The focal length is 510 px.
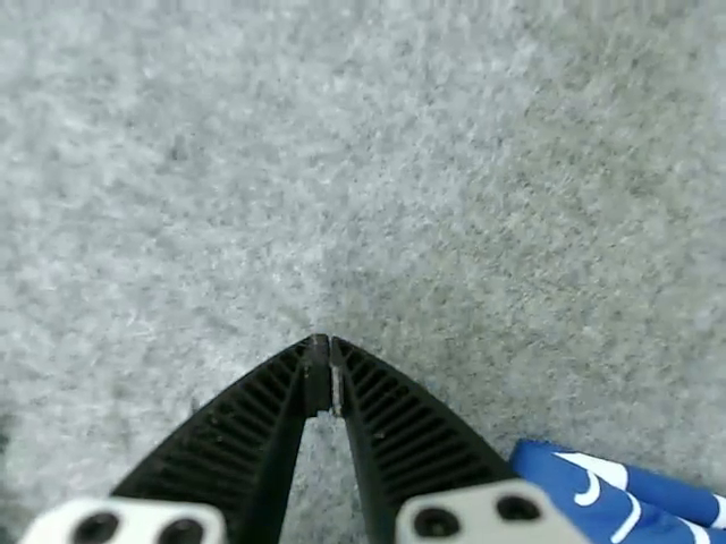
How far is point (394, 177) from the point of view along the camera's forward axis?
4.97 inches

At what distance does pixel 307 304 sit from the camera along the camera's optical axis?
0.431ft

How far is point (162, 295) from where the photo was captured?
127 mm

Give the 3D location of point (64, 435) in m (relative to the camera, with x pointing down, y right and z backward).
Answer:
(0.044, -0.074, -0.133)

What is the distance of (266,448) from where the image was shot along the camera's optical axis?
9.0cm

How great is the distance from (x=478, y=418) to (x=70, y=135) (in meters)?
0.13

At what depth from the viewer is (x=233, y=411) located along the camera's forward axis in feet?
0.32

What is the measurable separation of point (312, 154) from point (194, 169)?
28 mm

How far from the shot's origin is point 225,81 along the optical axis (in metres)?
0.12

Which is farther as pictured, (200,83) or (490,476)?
(200,83)

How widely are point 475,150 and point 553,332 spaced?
2.14 inches

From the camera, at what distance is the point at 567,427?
148mm

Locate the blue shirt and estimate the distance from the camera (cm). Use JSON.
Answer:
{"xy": [618, 499], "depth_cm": 12.9}

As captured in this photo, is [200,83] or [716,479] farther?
[716,479]

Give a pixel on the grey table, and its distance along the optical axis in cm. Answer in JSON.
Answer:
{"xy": [454, 170], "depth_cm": 12.7}

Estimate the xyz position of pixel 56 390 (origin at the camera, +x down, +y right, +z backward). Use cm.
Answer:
(3.2, -7.4, -13.1)

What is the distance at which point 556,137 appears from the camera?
12.8 centimetres

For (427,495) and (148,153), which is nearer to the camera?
(427,495)

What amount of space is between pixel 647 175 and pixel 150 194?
0.407ft
